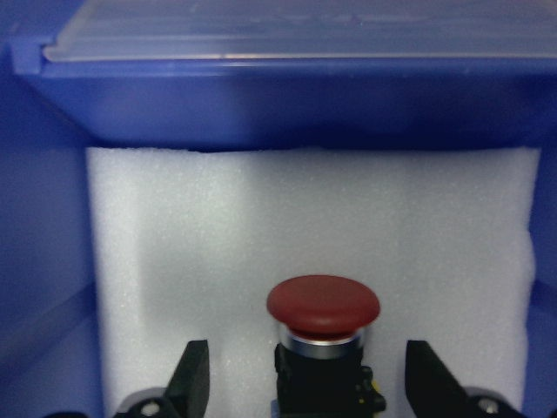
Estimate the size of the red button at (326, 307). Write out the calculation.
Physical size ≈ 3.8 cm
Edge pixels: (267, 307), (379, 307)
Size in the image = 379 - 267 = 112 px
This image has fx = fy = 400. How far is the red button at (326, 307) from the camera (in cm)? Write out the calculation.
Distance = focal length * physical size / size in the image = 400 * 3.8 / 112 = 13.6 cm
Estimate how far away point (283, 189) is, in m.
0.156
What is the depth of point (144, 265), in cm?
15.8
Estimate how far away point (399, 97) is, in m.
0.127
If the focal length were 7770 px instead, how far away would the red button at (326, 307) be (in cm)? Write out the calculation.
Distance = focal length * physical size / size in the image = 7770 * 3.8 / 112 = 263.6 cm
